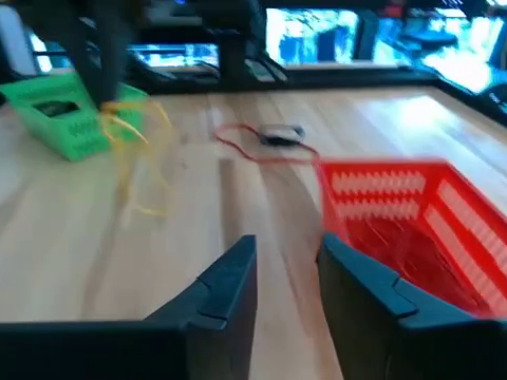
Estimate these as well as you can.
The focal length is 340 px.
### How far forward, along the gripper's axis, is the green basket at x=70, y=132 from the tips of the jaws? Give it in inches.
approx. 10.2 inches

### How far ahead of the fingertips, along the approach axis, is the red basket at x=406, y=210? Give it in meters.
approx. 0.176 meters

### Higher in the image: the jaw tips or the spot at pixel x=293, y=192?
the spot at pixel x=293, y=192

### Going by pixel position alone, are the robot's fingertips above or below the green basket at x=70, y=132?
below

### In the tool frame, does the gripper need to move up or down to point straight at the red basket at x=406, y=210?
down

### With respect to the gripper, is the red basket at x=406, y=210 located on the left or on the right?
right

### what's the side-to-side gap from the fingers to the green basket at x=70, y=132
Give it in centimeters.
left 21.0 centimeters

